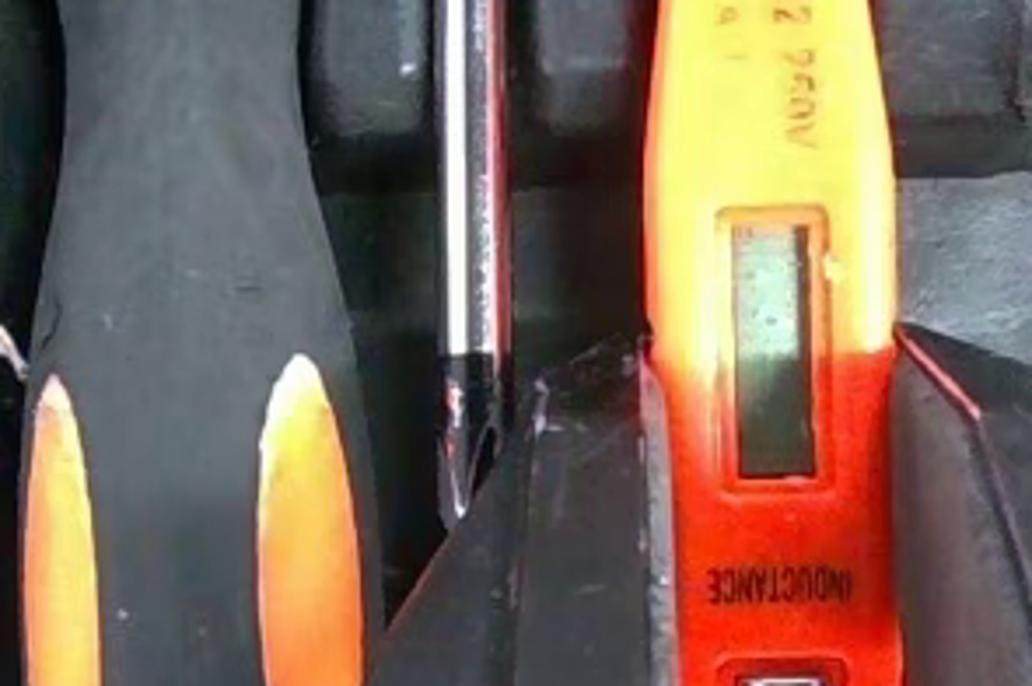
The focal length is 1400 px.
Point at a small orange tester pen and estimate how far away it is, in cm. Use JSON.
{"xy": [771, 190], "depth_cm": 9.2}
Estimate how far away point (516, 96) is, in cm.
10.0
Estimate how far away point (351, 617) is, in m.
0.090
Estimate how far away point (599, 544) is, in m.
0.072
